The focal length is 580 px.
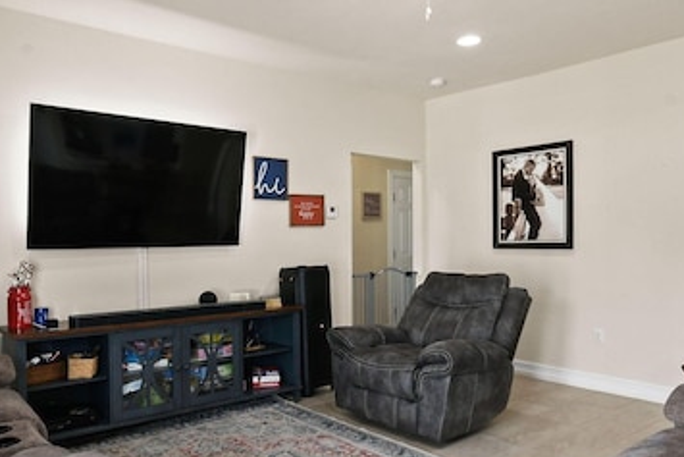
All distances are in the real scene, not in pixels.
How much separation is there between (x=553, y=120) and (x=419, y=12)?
1972mm

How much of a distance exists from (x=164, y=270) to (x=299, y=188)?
1398 mm

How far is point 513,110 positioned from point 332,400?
120 inches

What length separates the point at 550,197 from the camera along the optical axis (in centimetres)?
512

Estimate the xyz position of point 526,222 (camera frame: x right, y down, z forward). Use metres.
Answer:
(1.63, -0.05, 5.25)

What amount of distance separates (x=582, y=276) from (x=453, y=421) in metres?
2.17

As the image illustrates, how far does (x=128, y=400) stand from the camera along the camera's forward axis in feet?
11.6

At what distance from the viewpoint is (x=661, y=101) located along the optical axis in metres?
4.49

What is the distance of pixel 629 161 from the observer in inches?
184

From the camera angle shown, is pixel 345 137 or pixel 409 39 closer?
pixel 409 39

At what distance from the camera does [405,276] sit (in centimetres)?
685

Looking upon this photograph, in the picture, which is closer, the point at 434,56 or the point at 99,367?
the point at 99,367

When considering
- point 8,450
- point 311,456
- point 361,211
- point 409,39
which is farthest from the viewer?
point 361,211

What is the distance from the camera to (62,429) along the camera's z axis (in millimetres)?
3321

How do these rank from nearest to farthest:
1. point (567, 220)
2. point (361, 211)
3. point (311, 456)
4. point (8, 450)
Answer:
point (8, 450) → point (311, 456) → point (567, 220) → point (361, 211)

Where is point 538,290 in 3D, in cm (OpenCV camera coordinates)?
(172, 55, 522)

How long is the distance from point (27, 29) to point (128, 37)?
0.66 metres

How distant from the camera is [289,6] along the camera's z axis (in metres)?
3.55

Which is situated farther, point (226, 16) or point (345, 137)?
point (345, 137)

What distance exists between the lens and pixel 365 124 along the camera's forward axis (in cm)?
550

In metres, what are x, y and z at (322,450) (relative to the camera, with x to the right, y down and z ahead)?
(-0.12, 1.28, 3.31)

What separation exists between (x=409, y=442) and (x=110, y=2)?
10.5 feet

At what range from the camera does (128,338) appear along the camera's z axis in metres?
3.56
